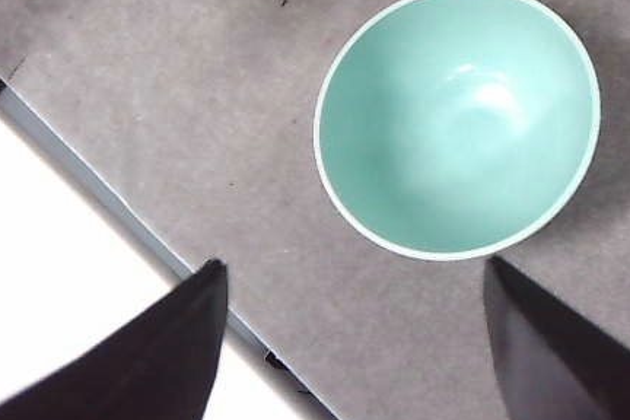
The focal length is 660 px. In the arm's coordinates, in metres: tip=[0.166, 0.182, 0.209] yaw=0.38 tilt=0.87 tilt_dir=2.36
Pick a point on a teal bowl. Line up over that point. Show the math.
Teal bowl: at (457, 117)
Where the gripper would land: (541, 352)
Offset right in the picture ≈ -0.028 m
Offset up in the picture ≈ 0.110 m
Picture right, in the arm's axes = (cos(yaw), sin(yaw)) = (cos(0.38), sin(0.38)) = (0.929, 0.371)
Picture up, in the arm's axes = (-sin(yaw), cos(yaw)) = (-0.371, 0.929)
Move = offset right · picture right + offset up · picture up = -0.028 · (0.929, 0.371) + 0.110 · (-0.371, 0.929) = (-0.067, 0.092) m
New position = tip + move = (0.166, 0.182) + (-0.067, 0.092) = (0.099, 0.274) m
Distance to move = √((-0.067)² + 0.092²) = 0.114 m
Already lined up (within 0.02 m)? 0.114 ≥ 0.02, so no
